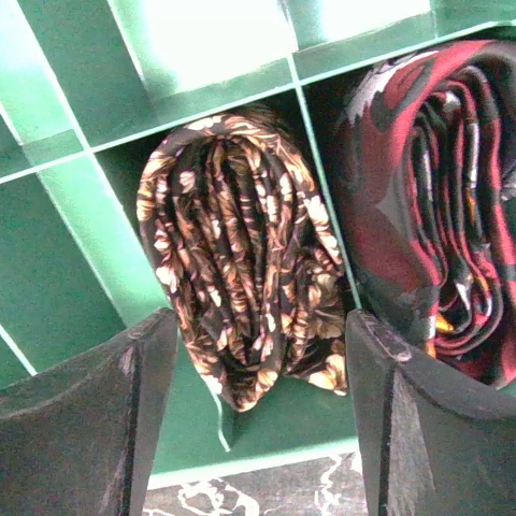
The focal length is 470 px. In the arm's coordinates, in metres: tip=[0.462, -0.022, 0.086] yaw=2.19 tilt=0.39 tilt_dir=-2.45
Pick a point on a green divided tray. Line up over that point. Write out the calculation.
Green divided tray: at (9, 101)
Where the gripper would land: (259, 309)
Error right in the picture ≈ -0.102 m
Error up in the picture ≈ 0.057 m
Picture right, in the arm's axes = (cos(yaw), sin(yaw)) = (cos(2.19), sin(2.19)) = (-0.580, 0.814)
Picture up, in the arm's axes = (-sin(yaw), cos(yaw)) = (-0.814, -0.580)
Move = error right × picture right + error up × picture up = -0.102 × (-0.580, 0.814) + 0.057 × (-0.814, -0.580) = (0.013, -0.116) m
Goal = tip + move = (0.462, -0.022) + (0.013, -0.116) = (0.475, -0.138) m
Length of the move = √(0.013² + (-0.116)²) = 0.117 m
Lined up before moving (within 0.02 m)? 0.117 ≥ 0.02, so no
